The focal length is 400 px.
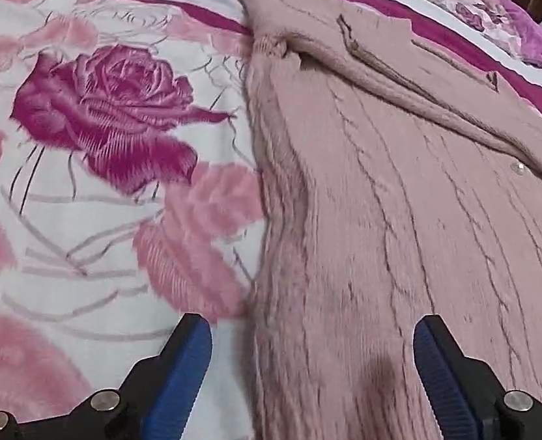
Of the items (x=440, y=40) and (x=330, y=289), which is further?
(x=440, y=40)

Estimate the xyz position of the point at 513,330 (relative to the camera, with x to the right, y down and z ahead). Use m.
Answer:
(0.114, 0.053, 0.160)

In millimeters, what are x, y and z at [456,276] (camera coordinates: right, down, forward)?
(83, 26, 166)

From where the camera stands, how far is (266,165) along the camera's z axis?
0.536 feet

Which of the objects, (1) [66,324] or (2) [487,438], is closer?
(2) [487,438]

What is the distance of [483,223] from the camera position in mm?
204

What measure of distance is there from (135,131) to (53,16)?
10.7cm

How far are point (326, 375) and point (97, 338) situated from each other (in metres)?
0.07

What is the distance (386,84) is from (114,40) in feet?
0.60

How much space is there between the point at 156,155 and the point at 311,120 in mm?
79

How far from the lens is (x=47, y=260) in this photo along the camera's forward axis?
0.11 m

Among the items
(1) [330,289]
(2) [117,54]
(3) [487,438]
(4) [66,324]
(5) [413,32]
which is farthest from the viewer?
(5) [413,32]

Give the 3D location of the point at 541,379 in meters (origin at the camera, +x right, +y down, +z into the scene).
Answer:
(0.128, 0.078, 0.149)

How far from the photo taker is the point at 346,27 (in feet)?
0.99

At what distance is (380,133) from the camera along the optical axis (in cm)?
21.7

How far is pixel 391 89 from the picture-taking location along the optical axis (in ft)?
0.86

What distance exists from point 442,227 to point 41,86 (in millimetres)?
196

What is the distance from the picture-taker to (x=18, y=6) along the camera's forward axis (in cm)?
17.2

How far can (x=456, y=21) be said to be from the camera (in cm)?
66.3

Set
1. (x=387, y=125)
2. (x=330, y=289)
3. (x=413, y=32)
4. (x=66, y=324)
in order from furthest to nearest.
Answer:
(x=413, y=32), (x=387, y=125), (x=330, y=289), (x=66, y=324)

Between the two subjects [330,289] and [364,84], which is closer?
[330,289]

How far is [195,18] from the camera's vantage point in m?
0.24

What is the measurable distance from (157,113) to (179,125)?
0.01 metres
